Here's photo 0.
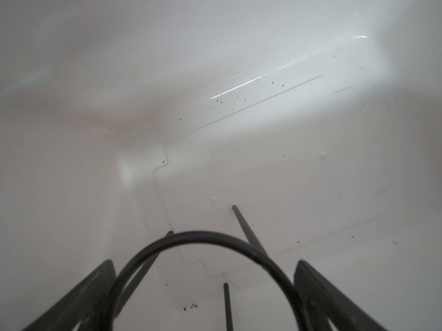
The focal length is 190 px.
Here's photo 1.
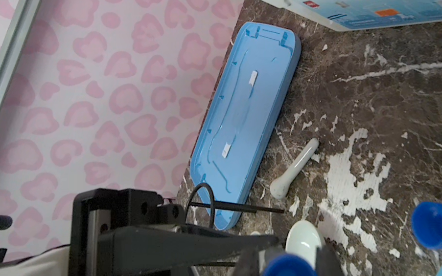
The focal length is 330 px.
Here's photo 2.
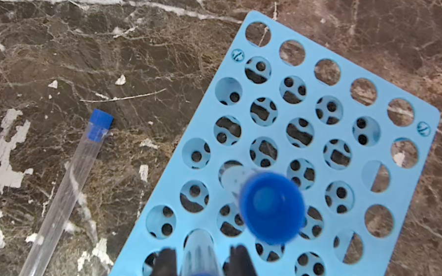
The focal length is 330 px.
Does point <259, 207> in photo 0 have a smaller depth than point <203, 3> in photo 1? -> yes
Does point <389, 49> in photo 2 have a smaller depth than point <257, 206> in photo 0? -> no
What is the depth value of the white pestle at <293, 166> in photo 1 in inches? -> 17.3 inches
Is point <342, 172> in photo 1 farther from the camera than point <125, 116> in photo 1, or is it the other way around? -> point <125, 116> in photo 1
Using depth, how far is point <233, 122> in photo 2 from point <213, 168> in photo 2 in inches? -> 1.1 inches
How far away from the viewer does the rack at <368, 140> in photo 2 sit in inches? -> 8.0 inches
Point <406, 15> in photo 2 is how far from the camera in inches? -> 10.6 inches
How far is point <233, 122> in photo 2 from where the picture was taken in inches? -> 7.9 inches
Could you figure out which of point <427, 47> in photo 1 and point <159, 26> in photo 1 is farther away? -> point <159, 26> in photo 1
